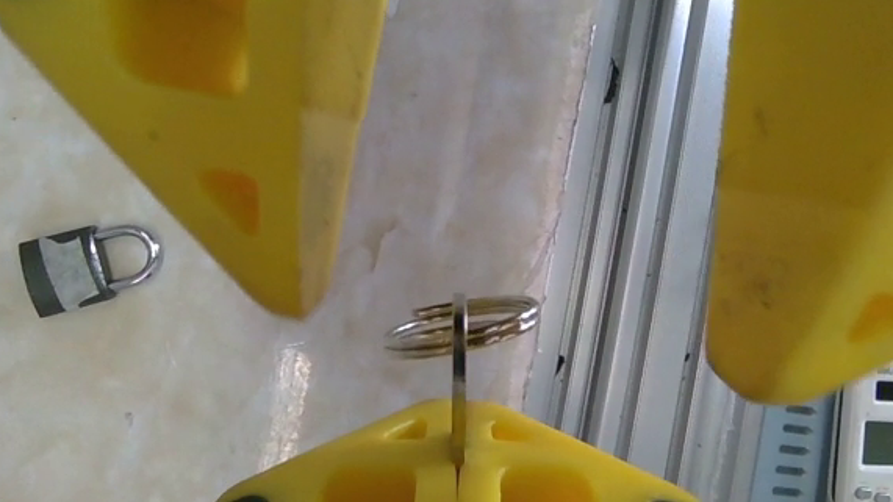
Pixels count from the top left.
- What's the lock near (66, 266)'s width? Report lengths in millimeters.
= 32
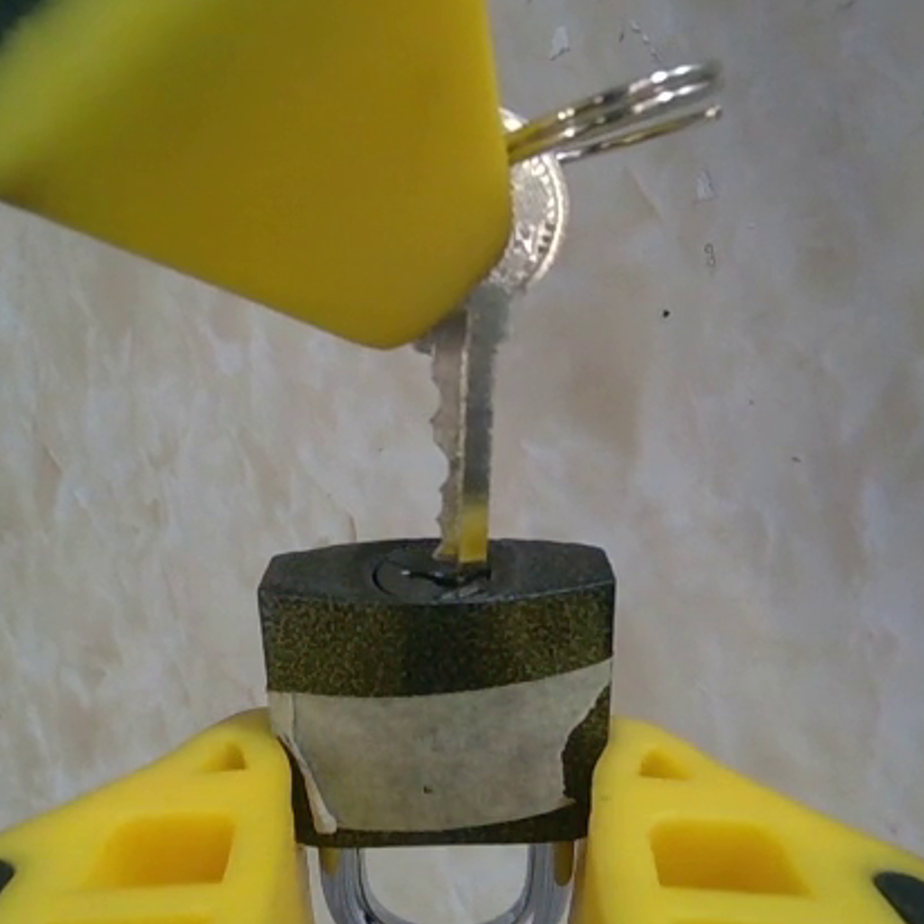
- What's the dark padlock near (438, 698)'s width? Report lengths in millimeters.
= 31
